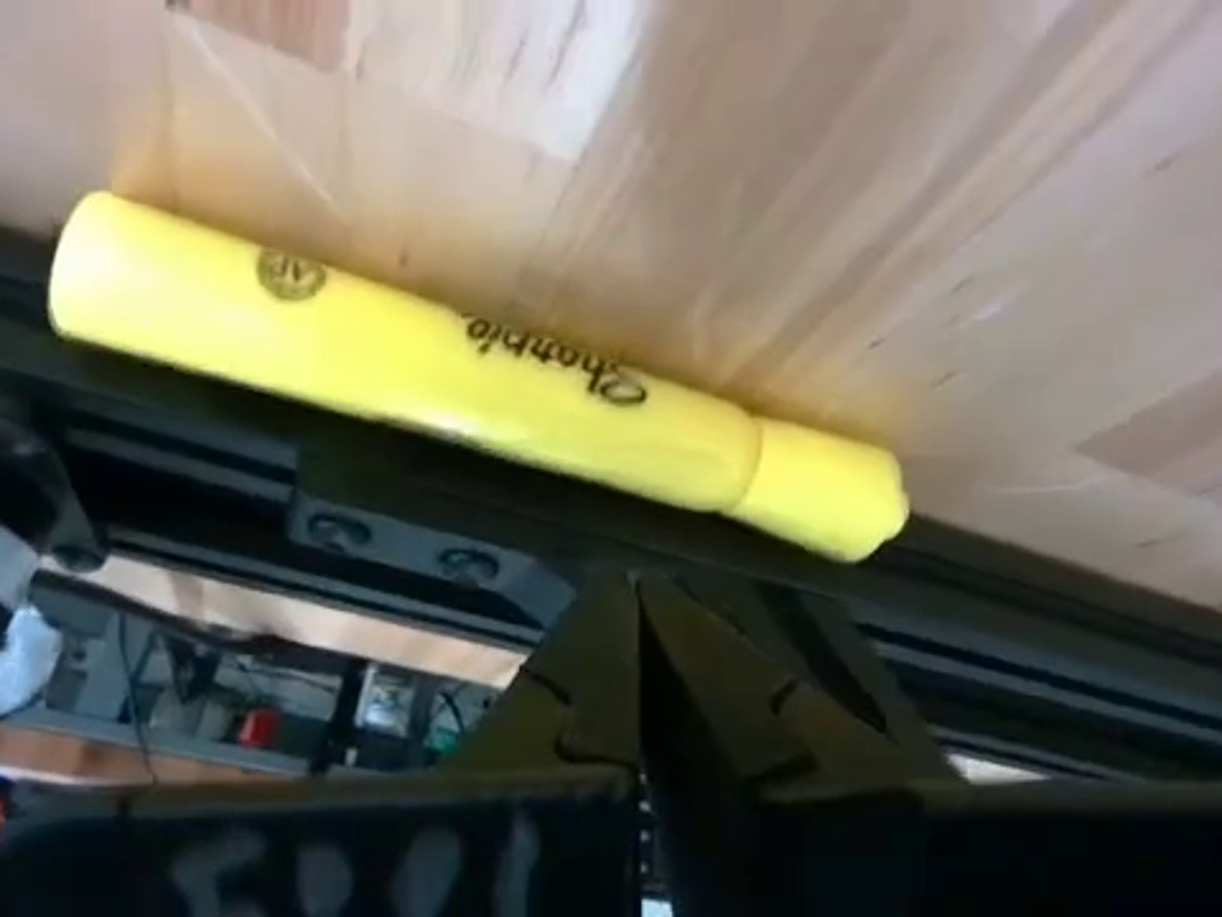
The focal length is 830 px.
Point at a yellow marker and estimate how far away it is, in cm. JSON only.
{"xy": [171, 294], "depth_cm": 9.7}
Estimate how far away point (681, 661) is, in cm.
8.1
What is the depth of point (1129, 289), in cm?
9.5
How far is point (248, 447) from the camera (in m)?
0.113
